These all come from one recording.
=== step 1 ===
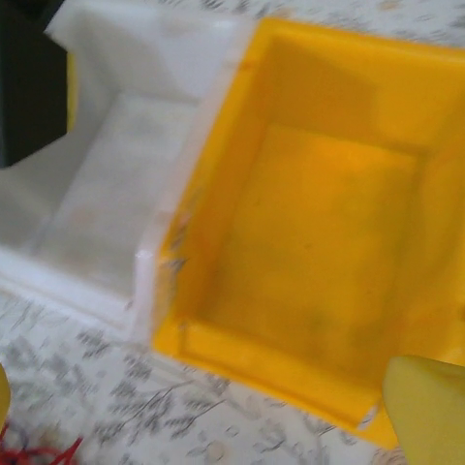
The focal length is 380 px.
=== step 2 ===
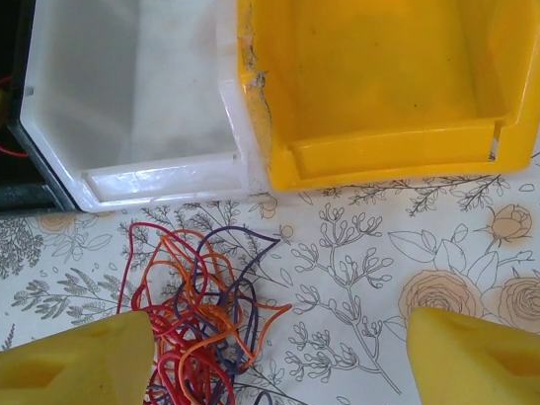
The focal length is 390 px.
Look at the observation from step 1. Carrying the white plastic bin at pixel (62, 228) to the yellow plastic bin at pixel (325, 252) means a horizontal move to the right in the frame.
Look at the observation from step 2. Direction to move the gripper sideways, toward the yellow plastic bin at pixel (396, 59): right.
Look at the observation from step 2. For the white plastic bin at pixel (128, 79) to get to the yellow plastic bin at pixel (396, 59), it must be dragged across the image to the right.
